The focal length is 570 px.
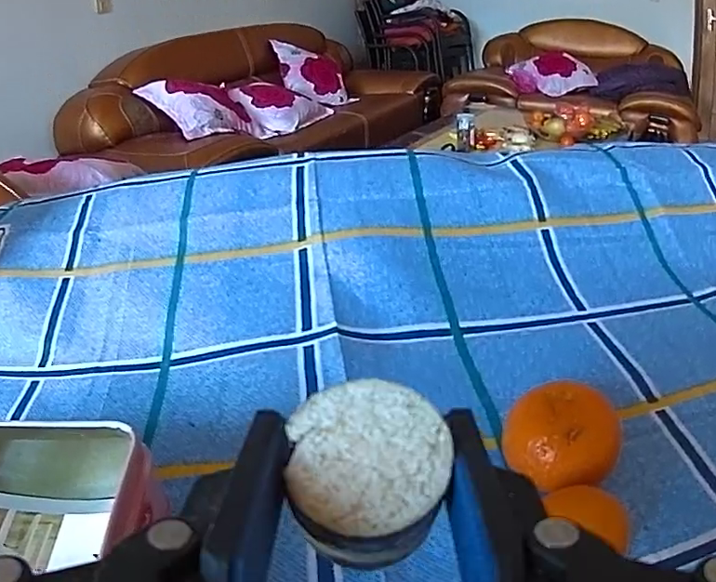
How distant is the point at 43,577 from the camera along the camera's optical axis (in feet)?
0.23

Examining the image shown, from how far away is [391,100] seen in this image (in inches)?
118.32

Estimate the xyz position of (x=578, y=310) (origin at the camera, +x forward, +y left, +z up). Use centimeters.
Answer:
(30.4, -12.4, -1.2)

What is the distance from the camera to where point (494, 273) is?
1.081 feet

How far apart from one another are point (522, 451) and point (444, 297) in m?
0.13

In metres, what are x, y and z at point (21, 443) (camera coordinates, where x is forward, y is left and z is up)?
(0.184, 0.128, -0.059)

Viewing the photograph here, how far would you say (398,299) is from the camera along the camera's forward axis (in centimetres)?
30.8

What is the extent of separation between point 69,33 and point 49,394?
8.298 ft

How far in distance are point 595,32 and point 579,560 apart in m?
3.94

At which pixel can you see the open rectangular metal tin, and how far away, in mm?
(7, 447), 185 mm

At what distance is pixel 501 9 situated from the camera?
3.72 m

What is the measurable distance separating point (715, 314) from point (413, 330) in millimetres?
182

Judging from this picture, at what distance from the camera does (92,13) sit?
2.23 m

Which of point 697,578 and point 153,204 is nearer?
point 697,578

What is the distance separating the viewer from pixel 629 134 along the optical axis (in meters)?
2.08

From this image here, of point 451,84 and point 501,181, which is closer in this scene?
point 501,181

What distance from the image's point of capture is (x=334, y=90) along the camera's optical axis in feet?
9.66

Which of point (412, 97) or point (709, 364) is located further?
point (412, 97)
